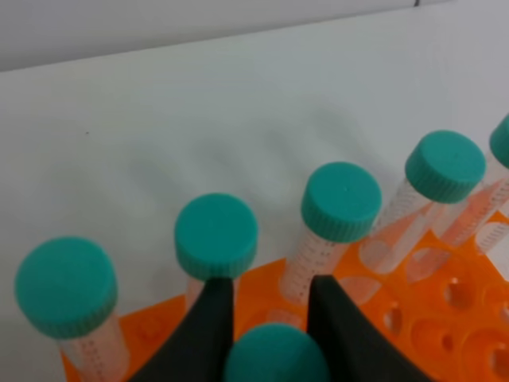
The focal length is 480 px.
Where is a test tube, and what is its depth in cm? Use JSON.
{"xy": [216, 227], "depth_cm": 12.0}
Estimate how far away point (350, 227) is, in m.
0.128
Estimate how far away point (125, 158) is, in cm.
27.9
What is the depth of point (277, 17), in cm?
36.0
